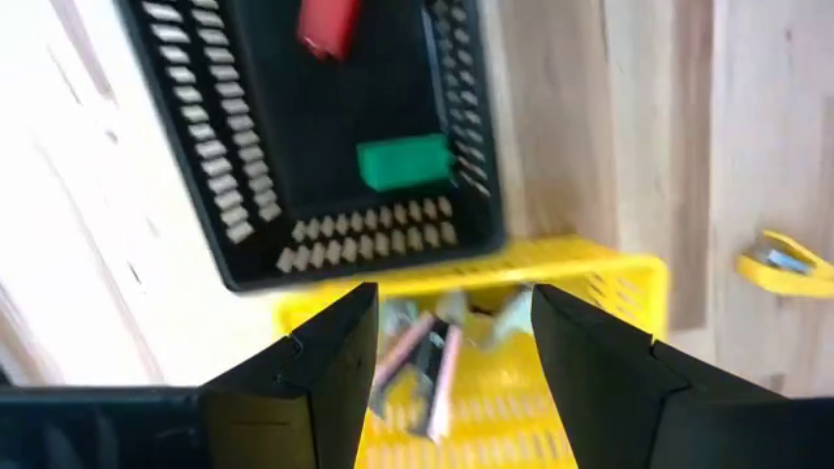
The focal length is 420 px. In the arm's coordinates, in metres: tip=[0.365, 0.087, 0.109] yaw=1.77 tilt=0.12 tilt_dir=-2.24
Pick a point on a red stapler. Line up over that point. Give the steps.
Red stapler: pixel (326, 26)
Spot straight below the gripper: (458, 254)
Offset right in the image ≈ -0.052 m
Offset up in the image ≈ 0.084 m
Image right, in the arm's axes = (cos(yaw), sin(yaw)) = (cos(1.77), sin(1.77)) = (-0.198, 0.980)
Image up, in the arm's axes = (-sin(yaw), cos(yaw)) = (-0.980, -0.198)
Move = offset right × image right + offset up × image up = -0.052 × (-0.198, 0.980) + 0.084 × (-0.980, -0.198) = (-0.072, -0.068) m
Goal = tip + move = (0.365, 0.087) + (-0.072, -0.068) = (0.293, 0.019) m
Length of the move = √((-0.072)² + (-0.068)²) = 0.099 m
Lined up already (within 0.02 m)? 0.099 ≥ 0.02, so no
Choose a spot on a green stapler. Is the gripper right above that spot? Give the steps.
Green stapler: pixel (405, 164)
Spot straight below the gripper: (458, 254)
Offset right in the image ≈ -0.022 m
Offset up in the image ≈ 0.031 m
Image right, in the arm's axes = (cos(yaw), sin(yaw)) = (cos(1.77), sin(1.77)) = (-0.198, 0.980)
Image up, in the arm's axes = (-sin(yaw), cos(yaw)) = (-0.980, -0.198)
Move = offset right × image right + offset up × image up = -0.022 × (-0.198, 0.980) + 0.031 × (-0.980, -0.198) = (-0.026, -0.028) m
Goal = tip + move = (0.365, 0.087) + (-0.026, -0.028) = (0.339, 0.059) m
Length of the move = √((-0.026)² + (-0.028)²) = 0.038 m
Lined up (within 0.02 m)? 0.038 ≥ 0.02, so no
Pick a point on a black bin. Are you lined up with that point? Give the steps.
Black bin: pixel (235, 223)
Spot straight below the gripper: (458, 254)
Offset right in the image ≈ -0.090 m
Offset up in the image ≈ 0.010 m
Image right, in the arm's axes = (cos(yaw), sin(yaw)) = (cos(1.77), sin(1.77)) = (-0.198, 0.980)
Image up, in the arm's axes = (-sin(yaw), cos(yaw)) = (-0.980, -0.198)
Move = offset right × image right + offset up × image up = -0.090 × (-0.198, 0.980) + 0.010 × (-0.980, -0.198) = (0.008, -0.090) m
Goal = tip + move = (0.365, 0.087) + (0.008, -0.090) = (0.373, -0.003) m
Length of the move = √(0.008² + (-0.090)²) = 0.090 m
Lined up (within 0.02 m)? 0.090 ≥ 0.02, so no
